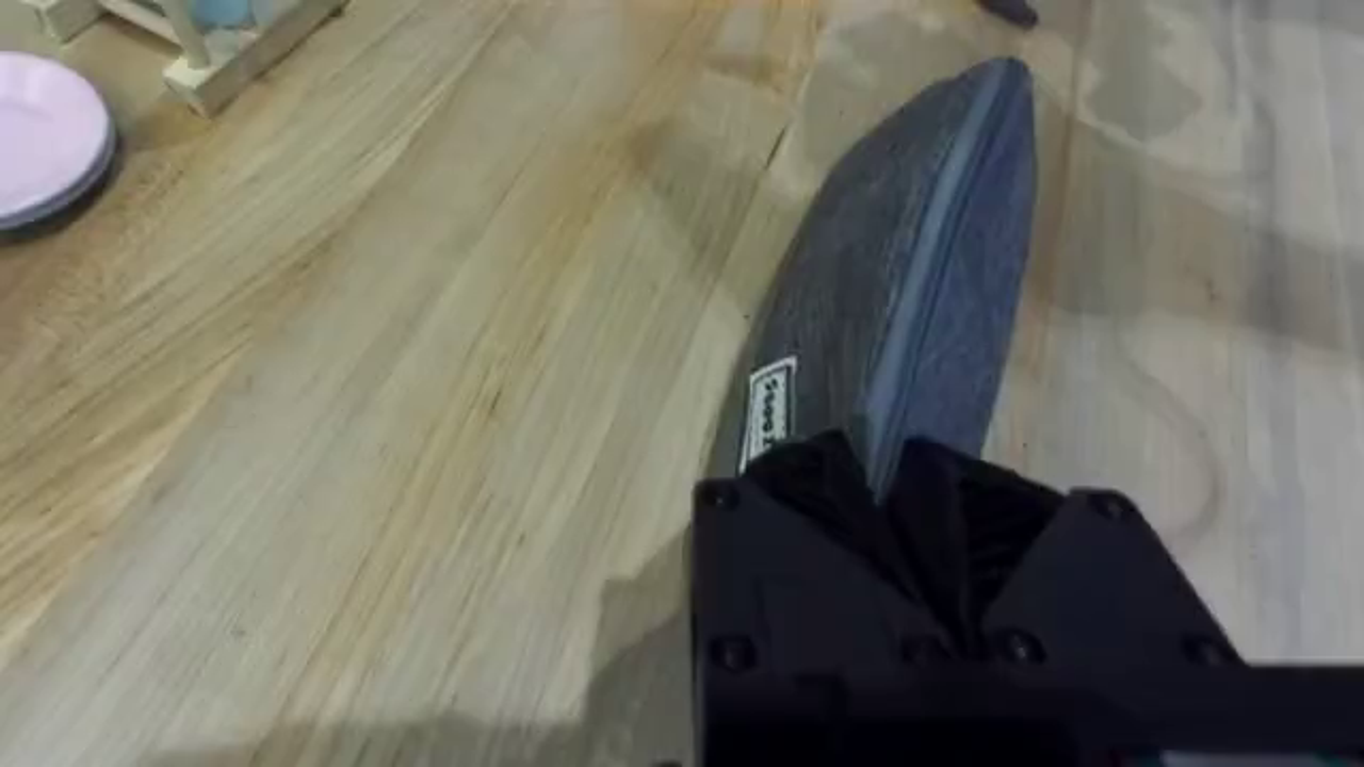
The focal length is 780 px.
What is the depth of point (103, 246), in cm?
26.9
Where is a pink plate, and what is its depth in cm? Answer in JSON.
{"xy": [43, 131], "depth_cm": 27.3}
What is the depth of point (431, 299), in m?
0.28
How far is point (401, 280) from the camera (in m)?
0.28
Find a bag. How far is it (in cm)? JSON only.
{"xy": [917, 278], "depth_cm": 21.6}
